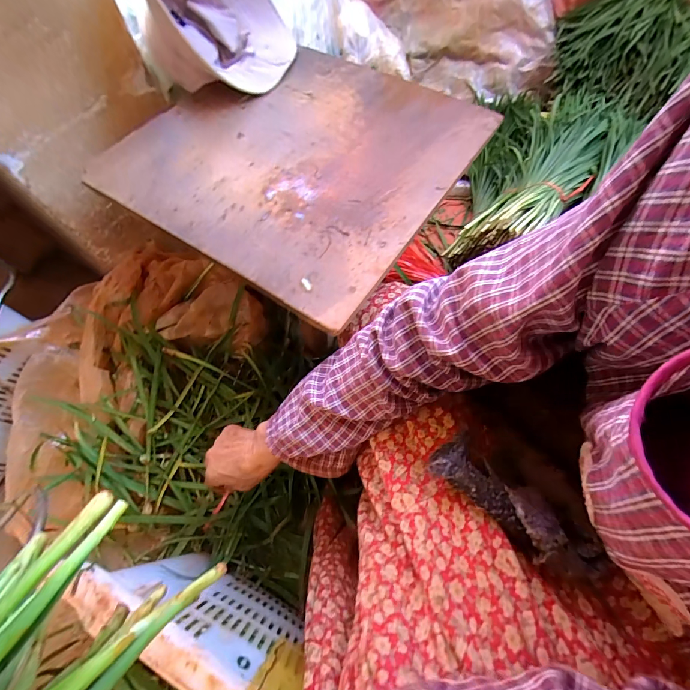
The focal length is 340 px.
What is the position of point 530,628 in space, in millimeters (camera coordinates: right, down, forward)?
(122, 187, 223)

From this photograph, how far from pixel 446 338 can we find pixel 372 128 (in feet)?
1.344

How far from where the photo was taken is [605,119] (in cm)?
71.4

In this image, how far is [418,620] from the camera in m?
0.232

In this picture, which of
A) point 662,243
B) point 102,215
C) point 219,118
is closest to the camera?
point 662,243

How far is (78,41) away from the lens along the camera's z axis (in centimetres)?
47.1

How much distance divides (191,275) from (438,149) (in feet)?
1.607

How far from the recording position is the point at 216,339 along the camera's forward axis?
2.157 feet

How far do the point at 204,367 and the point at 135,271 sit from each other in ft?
0.783

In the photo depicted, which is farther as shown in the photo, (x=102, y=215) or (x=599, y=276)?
(x=102, y=215)

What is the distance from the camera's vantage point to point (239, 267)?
377mm

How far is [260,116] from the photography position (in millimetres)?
539

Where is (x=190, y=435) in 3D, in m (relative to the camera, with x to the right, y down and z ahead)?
(-0.265, 0.156, 0.581)

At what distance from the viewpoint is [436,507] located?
28.4cm

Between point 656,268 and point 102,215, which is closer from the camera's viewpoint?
point 656,268

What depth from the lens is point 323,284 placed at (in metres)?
0.370

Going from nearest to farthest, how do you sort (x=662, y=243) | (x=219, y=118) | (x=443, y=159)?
(x=662, y=243) < (x=443, y=159) < (x=219, y=118)

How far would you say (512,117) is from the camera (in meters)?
0.886

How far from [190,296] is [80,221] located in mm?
215

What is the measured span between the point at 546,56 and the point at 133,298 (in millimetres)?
1173

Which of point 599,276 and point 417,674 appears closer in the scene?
point 599,276

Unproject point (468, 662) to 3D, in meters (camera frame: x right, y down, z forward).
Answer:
(0.073, 0.187, 0.199)

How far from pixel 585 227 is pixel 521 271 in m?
0.048
